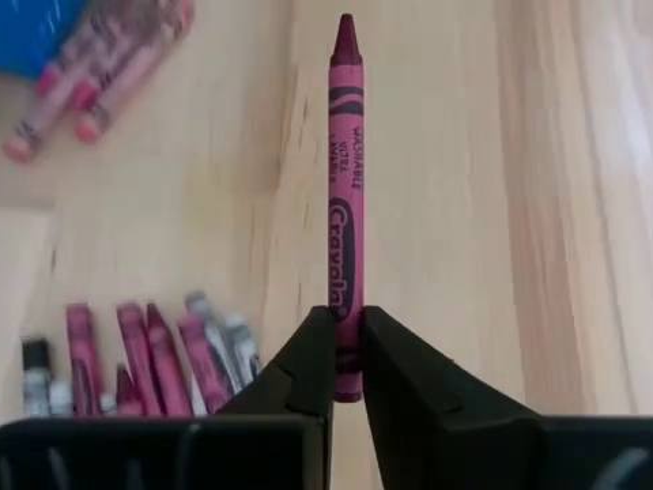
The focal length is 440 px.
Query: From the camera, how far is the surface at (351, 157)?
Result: Roughly 0.104 meters from the viewpoint.
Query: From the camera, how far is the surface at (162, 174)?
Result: Roughly 0.192 meters from the viewpoint.
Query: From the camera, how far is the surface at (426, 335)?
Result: Roughly 0.188 meters from the viewpoint.
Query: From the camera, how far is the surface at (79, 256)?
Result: Roughly 0.175 meters from the viewpoint.
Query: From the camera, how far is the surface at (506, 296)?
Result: Roughly 0.199 meters from the viewpoint.
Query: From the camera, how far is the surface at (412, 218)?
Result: Roughly 0.204 meters from the viewpoint.
